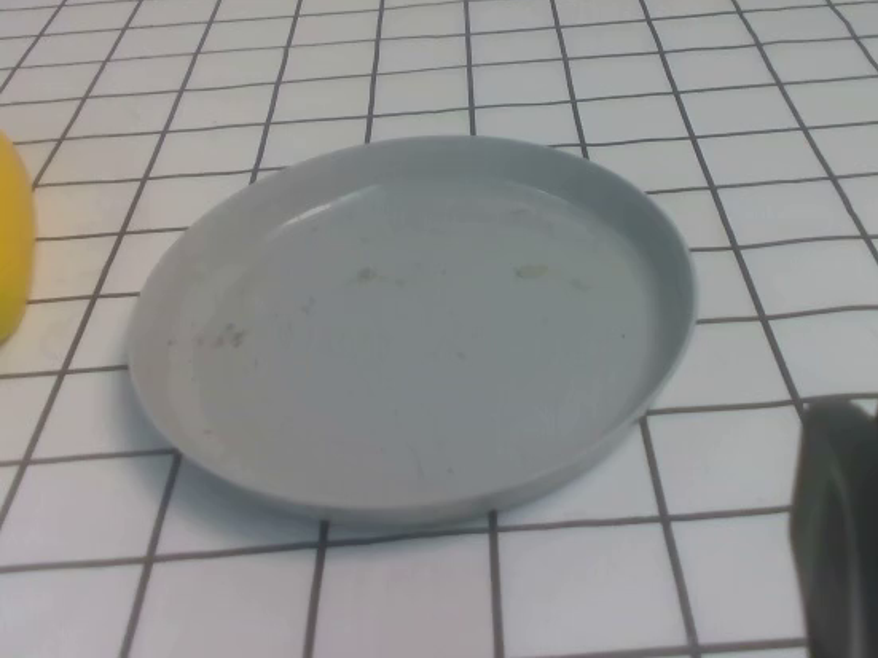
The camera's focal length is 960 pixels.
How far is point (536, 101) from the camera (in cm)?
45.7
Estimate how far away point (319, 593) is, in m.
0.26
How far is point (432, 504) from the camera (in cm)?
25.6
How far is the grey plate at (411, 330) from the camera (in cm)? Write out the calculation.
True size ≈ 18.4 cm
Edges: (131, 330), (690, 330)
Size in pixels = 690 − 131 = 559 px
Depth = focal length × true size ÷ size in pixels = 960 × 18.4 ÷ 559 = 31.6 cm
